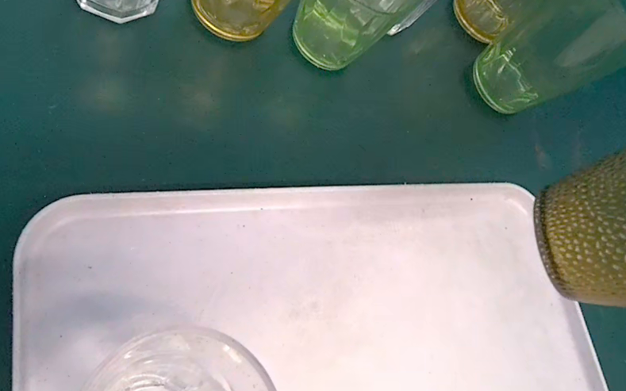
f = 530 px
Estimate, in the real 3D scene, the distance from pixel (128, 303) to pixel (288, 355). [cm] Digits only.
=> 9.6
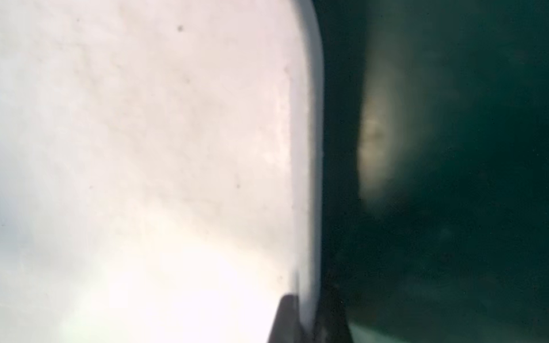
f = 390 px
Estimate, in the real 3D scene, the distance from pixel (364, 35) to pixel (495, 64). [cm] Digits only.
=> 2.2
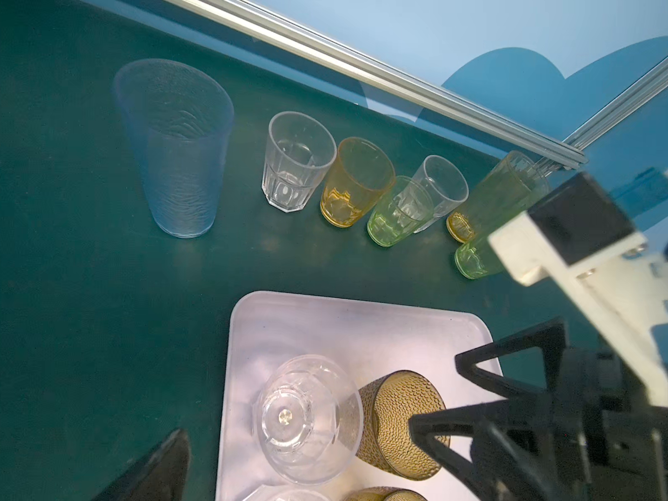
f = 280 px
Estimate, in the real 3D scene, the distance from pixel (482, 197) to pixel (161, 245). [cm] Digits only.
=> 45.8
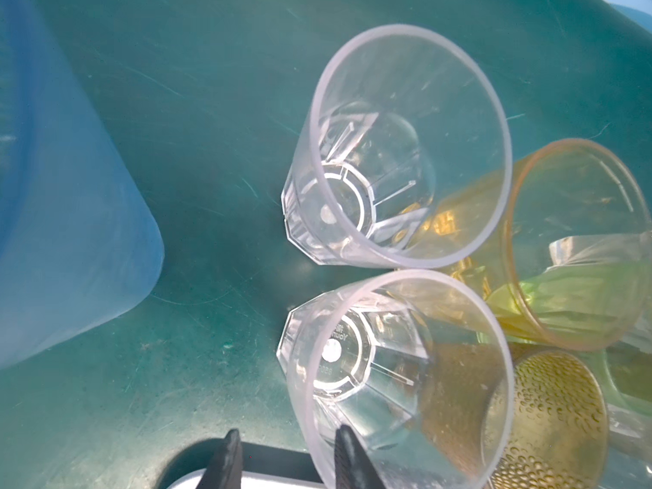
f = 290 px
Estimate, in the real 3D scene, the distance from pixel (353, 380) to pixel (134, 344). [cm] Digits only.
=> 13.3
